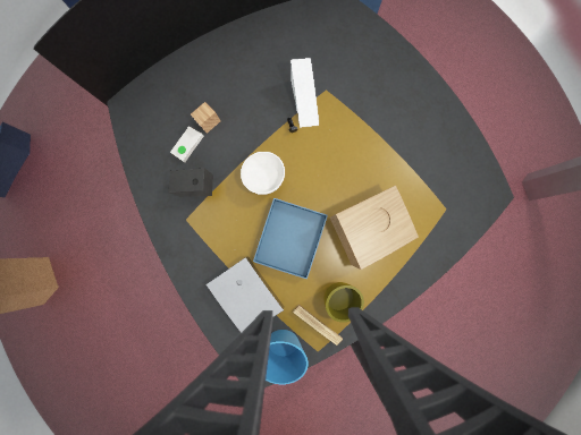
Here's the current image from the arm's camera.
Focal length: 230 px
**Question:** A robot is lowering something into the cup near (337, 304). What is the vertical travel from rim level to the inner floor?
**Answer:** ~5 cm.

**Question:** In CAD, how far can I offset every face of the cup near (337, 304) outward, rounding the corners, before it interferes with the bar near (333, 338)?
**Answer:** ~3 cm.

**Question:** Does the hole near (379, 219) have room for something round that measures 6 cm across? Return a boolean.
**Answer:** False

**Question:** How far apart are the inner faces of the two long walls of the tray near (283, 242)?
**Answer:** ~10 cm.

